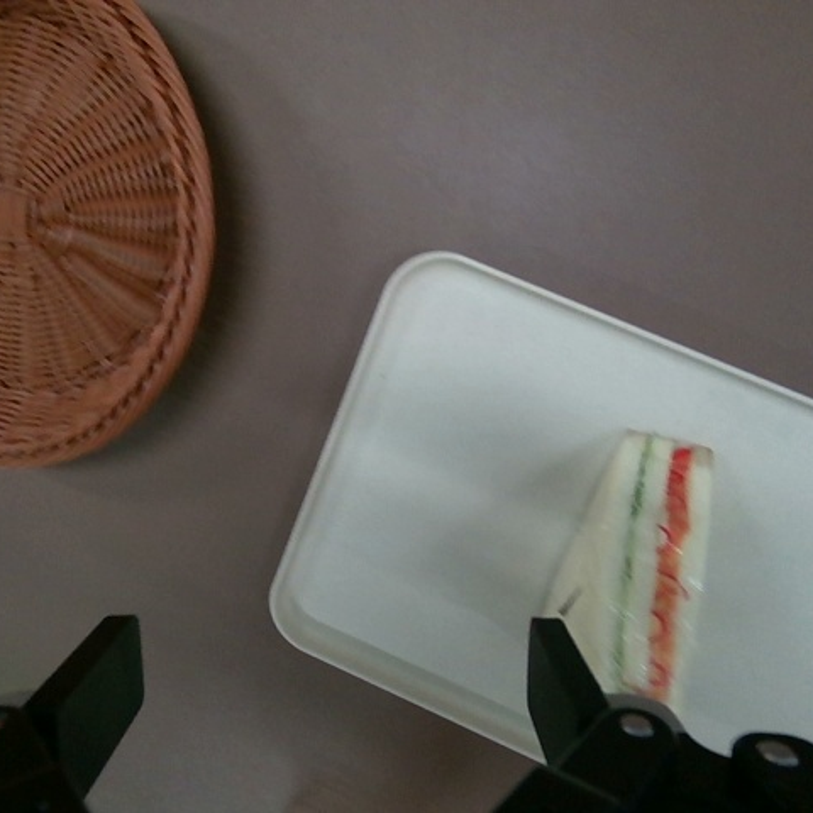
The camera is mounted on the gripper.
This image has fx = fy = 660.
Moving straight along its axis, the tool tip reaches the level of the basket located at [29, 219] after 25.7 centimeters.
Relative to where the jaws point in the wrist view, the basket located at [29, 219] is 13.0 centimeters up.
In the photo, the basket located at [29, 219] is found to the left of the gripper.
